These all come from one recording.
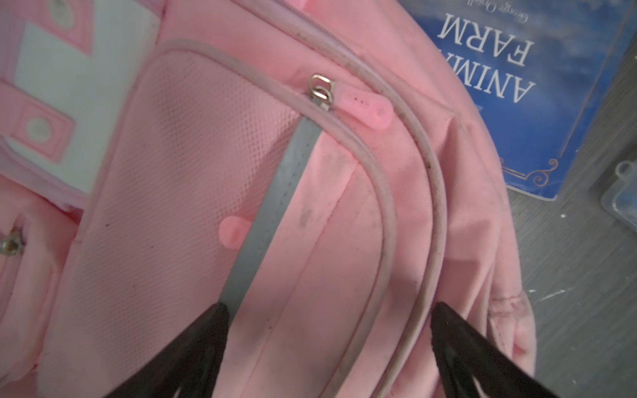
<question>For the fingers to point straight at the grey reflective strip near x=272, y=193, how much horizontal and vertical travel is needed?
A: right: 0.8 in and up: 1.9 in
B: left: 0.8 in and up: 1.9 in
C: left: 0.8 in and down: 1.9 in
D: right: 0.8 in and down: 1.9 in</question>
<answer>B: left: 0.8 in and up: 1.9 in</answer>
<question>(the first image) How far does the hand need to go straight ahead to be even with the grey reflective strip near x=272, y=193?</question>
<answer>0.7 in</answer>
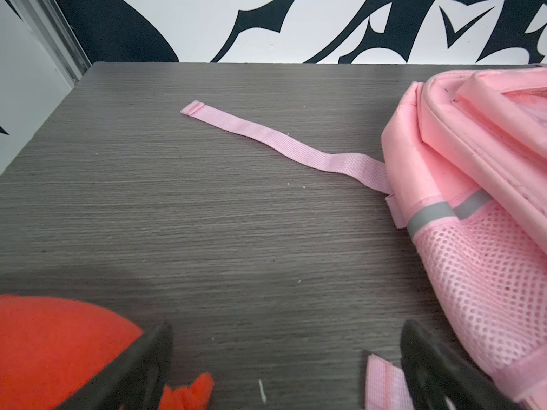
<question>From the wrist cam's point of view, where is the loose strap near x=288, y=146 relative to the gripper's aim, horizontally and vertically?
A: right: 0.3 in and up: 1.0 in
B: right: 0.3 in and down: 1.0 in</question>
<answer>A: right: 0.3 in and up: 1.0 in</answer>
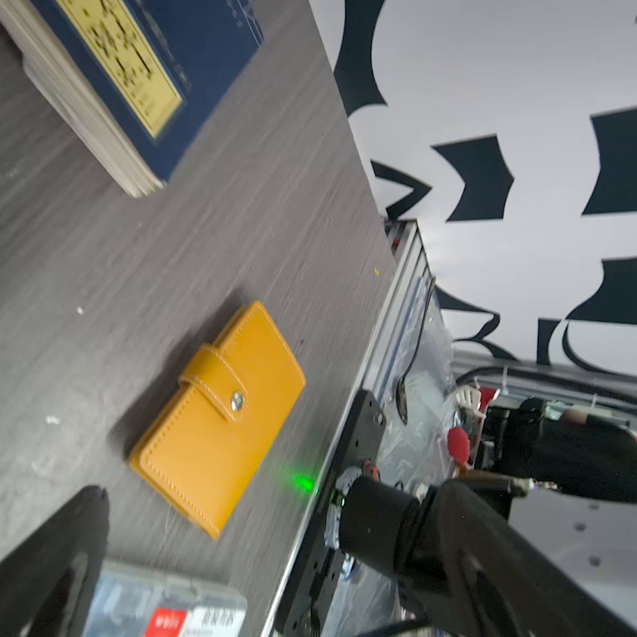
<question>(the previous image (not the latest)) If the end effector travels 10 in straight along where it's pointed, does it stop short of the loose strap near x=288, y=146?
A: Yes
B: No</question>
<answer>B: No</answer>
